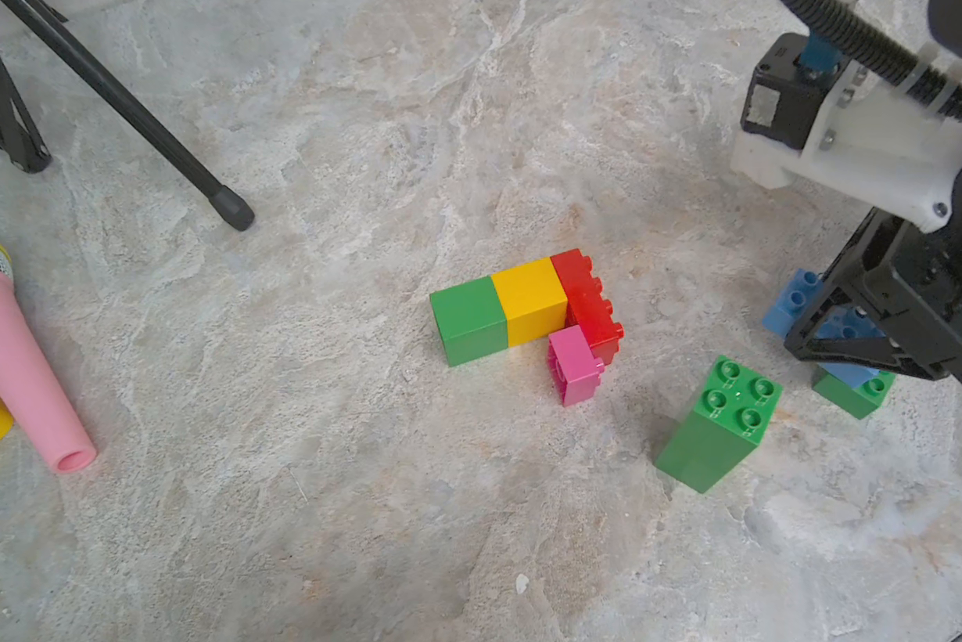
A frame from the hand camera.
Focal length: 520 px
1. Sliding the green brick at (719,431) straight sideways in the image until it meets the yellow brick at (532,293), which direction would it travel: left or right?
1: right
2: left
2
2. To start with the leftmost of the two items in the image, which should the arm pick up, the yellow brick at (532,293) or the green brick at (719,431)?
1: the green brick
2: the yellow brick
2
